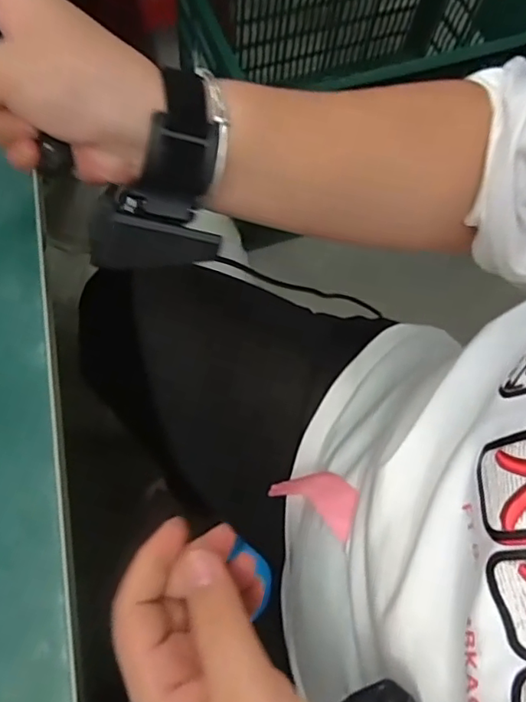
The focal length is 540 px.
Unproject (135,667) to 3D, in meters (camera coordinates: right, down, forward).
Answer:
(-0.056, 0.134, 0.212)

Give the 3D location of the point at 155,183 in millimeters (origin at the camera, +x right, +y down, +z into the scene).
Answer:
(-59, -83, 273)

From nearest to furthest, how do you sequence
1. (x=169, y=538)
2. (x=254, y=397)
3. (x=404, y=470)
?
(x=169, y=538) < (x=404, y=470) < (x=254, y=397)

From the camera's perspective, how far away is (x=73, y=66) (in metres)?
0.239

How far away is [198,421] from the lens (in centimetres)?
55.2

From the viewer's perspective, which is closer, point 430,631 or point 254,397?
point 430,631

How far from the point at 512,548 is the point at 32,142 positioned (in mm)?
282

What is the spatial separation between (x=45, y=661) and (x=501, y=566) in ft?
0.686

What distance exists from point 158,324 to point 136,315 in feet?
0.079

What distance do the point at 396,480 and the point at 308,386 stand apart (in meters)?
0.272

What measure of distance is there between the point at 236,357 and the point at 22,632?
1.159 feet

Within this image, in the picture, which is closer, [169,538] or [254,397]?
[169,538]

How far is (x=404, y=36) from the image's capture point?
1.409 m

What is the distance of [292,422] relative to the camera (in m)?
0.555

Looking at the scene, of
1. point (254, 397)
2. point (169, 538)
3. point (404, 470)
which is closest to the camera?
point (169, 538)

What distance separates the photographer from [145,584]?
0.761 ft

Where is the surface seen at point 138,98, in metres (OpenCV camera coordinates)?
(-0.062, -0.114, 0.248)

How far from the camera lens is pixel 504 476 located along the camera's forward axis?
0.224 meters

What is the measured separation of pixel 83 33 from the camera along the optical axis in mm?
250

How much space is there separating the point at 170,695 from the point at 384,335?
35.0cm

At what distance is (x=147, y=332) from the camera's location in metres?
0.551

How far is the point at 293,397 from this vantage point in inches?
22.04
